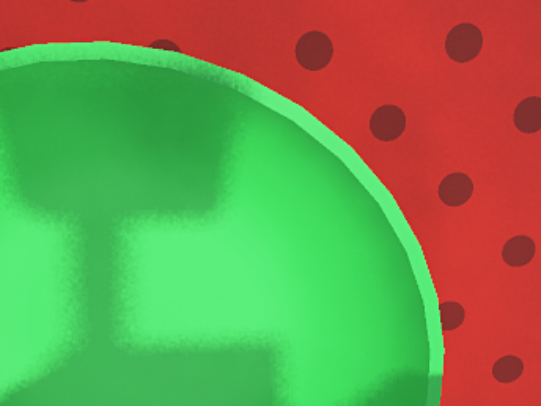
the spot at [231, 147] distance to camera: 140 millimetres
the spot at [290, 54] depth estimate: 149 millimetres
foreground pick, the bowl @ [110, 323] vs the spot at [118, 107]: the spot at [118, 107]
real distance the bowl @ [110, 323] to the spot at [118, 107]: 59 millimetres
